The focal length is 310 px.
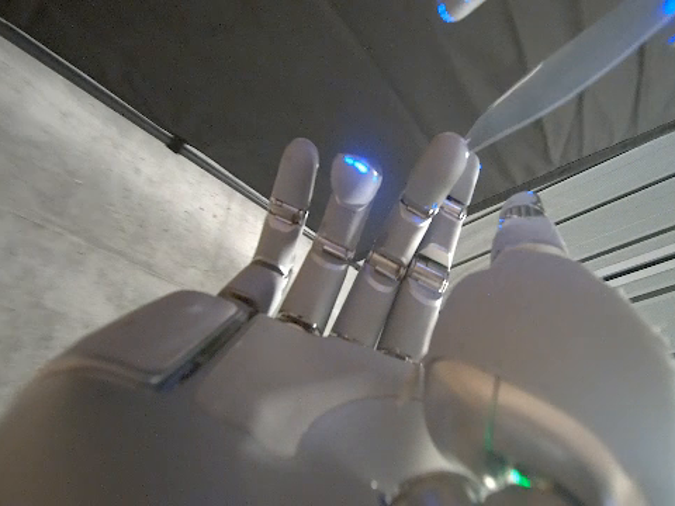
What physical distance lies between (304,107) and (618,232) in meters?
1.315

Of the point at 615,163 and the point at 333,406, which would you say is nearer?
the point at 333,406

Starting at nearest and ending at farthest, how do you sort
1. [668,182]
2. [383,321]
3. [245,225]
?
[383,321] < [245,225] < [668,182]

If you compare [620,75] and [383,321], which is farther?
[620,75]

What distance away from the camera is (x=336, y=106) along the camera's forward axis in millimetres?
562

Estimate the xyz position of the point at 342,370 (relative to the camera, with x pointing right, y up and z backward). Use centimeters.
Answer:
(0.1, -2.5, -7.2)

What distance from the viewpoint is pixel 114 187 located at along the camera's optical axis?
613mm

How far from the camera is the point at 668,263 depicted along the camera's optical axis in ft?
3.291

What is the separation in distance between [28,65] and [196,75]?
0.271 meters

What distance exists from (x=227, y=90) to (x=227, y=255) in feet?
1.114

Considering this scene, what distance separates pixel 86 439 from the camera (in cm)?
4.8

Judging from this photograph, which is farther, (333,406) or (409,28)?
(409,28)

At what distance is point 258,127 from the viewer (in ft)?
1.988

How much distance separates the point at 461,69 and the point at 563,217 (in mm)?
1120

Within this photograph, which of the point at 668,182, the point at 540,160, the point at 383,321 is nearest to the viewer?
the point at 383,321

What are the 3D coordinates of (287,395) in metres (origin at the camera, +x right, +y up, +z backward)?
(-0.010, -0.027, -0.064)

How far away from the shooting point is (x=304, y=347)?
7.6cm

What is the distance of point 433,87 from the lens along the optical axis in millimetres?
522

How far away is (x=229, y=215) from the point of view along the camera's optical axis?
2.676ft

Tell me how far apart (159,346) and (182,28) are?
55.3 cm

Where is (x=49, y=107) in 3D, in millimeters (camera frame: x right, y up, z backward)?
(-461, 217, -578)

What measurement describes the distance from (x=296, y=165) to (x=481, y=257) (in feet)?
4.843

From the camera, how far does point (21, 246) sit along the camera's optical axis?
486 millimetres
